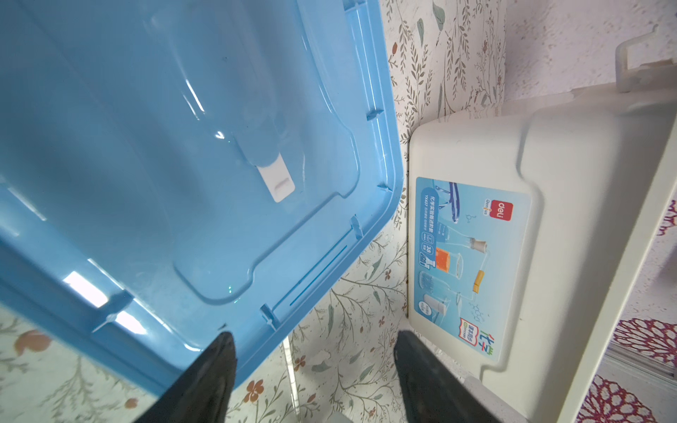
[request] How far does the camera sit from the spot at pixel (237, 36), in cm?
[reply] 12.8
[request] Checking: how far is the spot at pixel (300, 65) from the spot at pixel (117, 364), in cm?
[reply] 18.7
[request] Answer this for the image: the spot at pixel (555, 133) closer to the camera than the spot at pixel (406, 347)?
[reply] No.
[request] For this image, determine the depth of the spot at pixel (117, 364). Use cm.
[reply] 11.8
[request] Distance, the spot at pixel (406, 347) to the spot at pixel (237, 36), in cm?
[reply] 15.9
[request] From the camera, how far is the spot at pixel (300, 65), in cm?
[reply] 15.6
